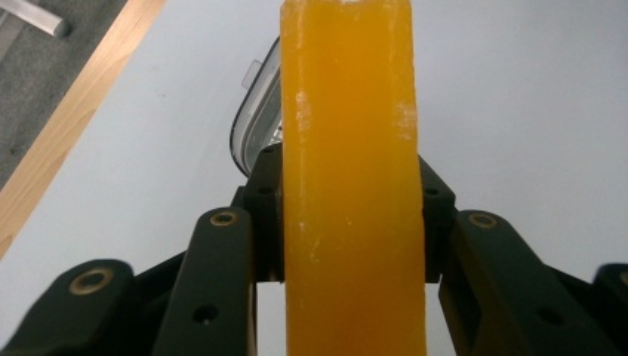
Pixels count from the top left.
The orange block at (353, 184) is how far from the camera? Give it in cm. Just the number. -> 7.5
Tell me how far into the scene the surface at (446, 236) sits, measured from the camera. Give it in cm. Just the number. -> 8.2
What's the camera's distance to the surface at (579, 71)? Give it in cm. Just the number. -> 24.8
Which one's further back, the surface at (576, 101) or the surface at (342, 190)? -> surface at (576, 101)
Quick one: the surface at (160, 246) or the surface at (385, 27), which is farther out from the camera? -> surface at (160, 246)
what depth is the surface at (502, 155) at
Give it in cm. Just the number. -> 24.3
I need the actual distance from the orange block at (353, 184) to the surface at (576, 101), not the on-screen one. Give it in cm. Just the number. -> 26.2
